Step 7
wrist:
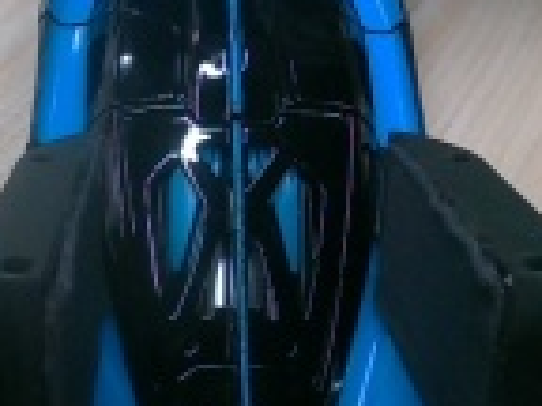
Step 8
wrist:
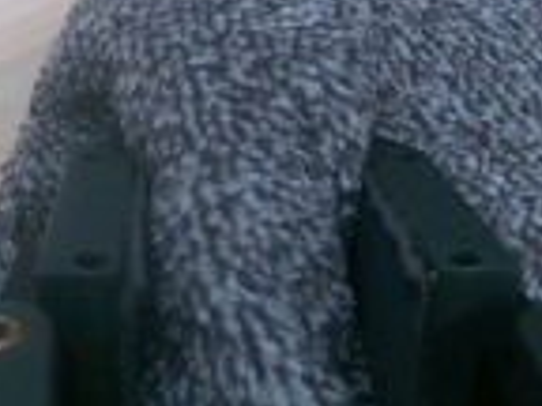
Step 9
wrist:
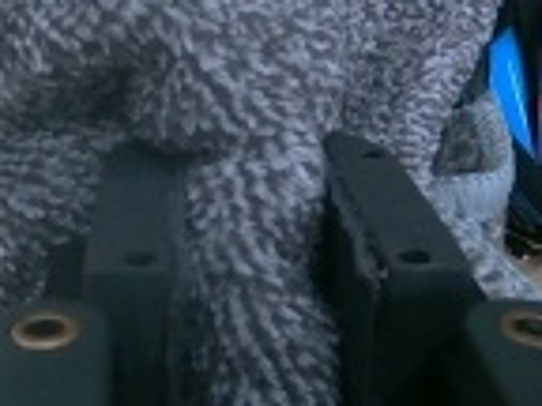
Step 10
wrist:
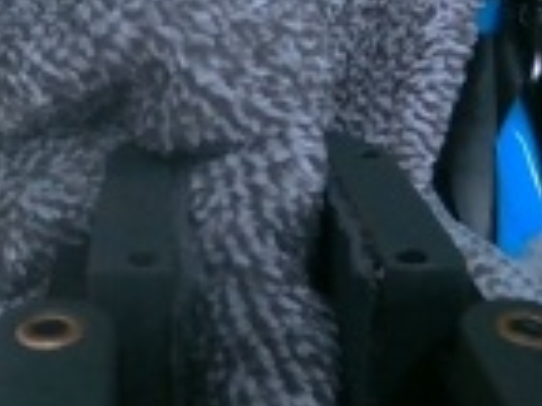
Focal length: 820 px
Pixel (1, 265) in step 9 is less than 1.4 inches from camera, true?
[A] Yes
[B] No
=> B
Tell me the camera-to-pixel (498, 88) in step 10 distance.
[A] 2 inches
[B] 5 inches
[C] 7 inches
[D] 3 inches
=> B
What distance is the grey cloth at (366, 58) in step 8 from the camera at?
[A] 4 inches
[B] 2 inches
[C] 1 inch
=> A
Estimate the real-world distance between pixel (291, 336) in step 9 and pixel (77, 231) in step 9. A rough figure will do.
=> 1 inch
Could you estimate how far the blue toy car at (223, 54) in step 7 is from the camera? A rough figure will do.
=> 4 inches
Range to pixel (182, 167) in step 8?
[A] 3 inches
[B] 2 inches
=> A
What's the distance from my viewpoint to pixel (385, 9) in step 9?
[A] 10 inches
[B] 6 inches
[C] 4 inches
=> C
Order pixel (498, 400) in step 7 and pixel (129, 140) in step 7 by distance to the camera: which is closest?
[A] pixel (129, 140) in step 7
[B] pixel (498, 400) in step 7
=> B
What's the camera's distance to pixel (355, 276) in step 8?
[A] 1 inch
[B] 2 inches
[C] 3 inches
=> C
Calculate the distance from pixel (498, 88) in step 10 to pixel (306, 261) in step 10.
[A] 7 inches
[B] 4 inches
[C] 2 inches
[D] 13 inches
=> C
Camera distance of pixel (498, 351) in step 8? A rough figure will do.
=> 3 inches
